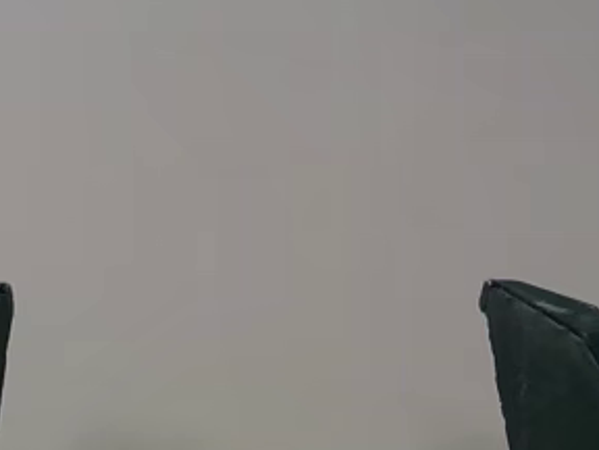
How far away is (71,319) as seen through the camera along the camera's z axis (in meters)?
0.187

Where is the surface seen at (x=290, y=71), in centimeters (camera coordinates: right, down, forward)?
(-0.4, -5.1, 28.2)

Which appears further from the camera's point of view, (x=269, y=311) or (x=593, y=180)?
(x=593, y=180)

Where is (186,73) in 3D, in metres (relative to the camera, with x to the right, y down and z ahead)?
(-0.038, -0.050, 0.272)

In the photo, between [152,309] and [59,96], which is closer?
[152,309]

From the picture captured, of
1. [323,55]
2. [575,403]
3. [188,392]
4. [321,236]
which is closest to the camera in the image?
[575,403]

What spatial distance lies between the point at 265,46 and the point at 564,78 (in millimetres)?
105

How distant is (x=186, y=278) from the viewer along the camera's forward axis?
203 millimetres

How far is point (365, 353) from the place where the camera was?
0.195m

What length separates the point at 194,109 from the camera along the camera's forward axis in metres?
0.257

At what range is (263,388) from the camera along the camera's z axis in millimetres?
182

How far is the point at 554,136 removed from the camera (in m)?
0.273

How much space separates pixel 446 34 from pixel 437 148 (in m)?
0.074

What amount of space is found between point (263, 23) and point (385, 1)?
0.055 metres

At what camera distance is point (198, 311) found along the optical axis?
0.196 meters

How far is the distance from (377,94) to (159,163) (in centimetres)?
8.2

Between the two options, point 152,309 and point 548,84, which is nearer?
point 152,309

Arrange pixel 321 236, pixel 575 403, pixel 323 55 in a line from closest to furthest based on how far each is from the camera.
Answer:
pixel 575 403 < pixel 321 236 < pixel 323 55

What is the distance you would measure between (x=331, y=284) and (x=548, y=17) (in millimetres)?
181

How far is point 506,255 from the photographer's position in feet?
0.746

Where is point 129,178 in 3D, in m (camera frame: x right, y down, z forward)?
(-0.048, -0.013, 0.229)

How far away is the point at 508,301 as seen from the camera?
0.120 m
